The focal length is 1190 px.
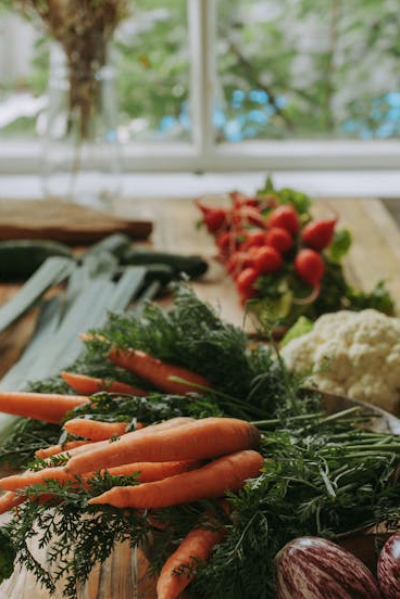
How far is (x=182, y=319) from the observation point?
1.29 metres

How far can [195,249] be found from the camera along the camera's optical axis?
2.04 m

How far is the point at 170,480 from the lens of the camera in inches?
40.5

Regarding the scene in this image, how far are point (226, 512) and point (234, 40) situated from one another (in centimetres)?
175

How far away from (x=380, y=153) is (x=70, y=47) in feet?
2.81

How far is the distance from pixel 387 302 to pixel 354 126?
1111 mm

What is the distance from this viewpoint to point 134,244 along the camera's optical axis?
2.06 m

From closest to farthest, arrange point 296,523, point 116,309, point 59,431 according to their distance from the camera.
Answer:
point 296,523 → point 59,431 → point 116,309

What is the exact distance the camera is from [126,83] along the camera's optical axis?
2.64 metres

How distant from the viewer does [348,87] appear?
2.69 metres

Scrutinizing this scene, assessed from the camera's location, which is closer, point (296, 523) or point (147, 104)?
point (296, 523)

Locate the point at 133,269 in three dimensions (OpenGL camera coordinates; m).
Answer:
(-0.10, 0.05, -1.78)

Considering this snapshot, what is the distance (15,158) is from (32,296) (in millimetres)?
1057

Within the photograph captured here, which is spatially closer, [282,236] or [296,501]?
[296,501]

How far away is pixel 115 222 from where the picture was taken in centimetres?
206

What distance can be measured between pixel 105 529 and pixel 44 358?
0.46 metres

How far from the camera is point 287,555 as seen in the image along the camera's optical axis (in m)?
0.90

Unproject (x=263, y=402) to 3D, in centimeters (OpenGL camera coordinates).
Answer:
(6, -10, -122)

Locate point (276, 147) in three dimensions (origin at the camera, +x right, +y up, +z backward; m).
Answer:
(0.17, 0.35, -2.70)

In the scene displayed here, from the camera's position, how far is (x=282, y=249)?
1.76 meters

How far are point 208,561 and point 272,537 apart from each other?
6 cm

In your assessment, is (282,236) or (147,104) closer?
(282,236)

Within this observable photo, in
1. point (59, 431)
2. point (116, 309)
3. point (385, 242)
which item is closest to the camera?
point (59, 431)
